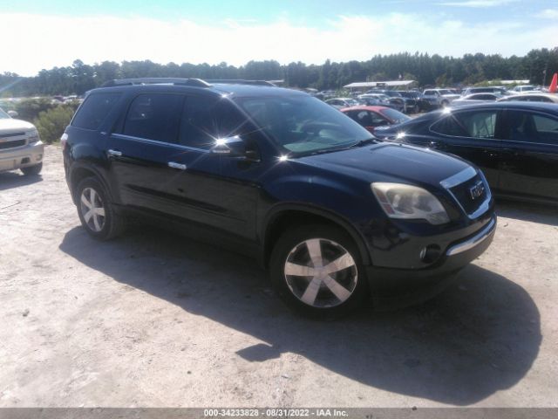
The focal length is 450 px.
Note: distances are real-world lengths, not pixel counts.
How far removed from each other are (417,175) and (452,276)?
76 centimetres

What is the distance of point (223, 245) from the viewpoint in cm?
400

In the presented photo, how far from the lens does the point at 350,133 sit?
436 cm

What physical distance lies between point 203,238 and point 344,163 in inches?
60.3

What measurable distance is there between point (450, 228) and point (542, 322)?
110 cm

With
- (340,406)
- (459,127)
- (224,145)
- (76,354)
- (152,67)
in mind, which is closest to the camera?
(340,406)

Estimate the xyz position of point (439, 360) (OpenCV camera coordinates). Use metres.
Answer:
(1.05, 0.98, 2.96)

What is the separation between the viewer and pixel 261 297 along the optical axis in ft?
13.0

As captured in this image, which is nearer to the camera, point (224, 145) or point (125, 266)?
point (224, 145)

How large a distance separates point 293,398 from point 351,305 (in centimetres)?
87

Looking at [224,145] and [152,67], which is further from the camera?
[152,67]

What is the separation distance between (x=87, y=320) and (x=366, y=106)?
9.67 m

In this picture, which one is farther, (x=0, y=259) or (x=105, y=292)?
(x=0, y=259)

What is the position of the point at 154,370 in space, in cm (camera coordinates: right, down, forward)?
(-81, 105, 296)

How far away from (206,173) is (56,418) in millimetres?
2116

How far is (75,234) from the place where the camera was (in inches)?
225

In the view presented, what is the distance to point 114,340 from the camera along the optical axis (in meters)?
3.31

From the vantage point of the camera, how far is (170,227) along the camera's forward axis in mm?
4449

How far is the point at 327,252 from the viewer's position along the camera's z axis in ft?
10.8

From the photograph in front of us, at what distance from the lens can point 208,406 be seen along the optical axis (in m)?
2.62

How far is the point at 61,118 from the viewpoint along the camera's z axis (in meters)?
17.2

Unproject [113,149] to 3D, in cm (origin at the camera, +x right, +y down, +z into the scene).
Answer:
(-175, -63, 480)

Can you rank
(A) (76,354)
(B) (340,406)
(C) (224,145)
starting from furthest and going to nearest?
(C) (224,145) > (A) (76,354) > (B) (340,406)
